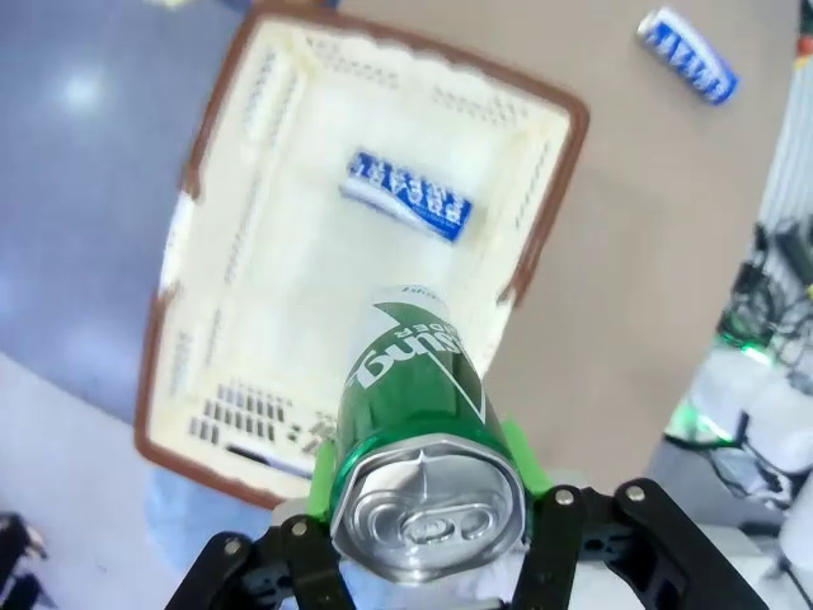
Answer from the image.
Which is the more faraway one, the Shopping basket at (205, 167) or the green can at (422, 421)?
The Shopping basket.

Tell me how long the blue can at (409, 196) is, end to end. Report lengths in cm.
About 12.7 centimeters.

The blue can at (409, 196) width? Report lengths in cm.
About 5.0 centimeters.

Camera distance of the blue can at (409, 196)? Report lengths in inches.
About 17.2 inches.

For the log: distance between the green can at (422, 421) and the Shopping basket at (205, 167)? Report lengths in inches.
About 10.7 inches.

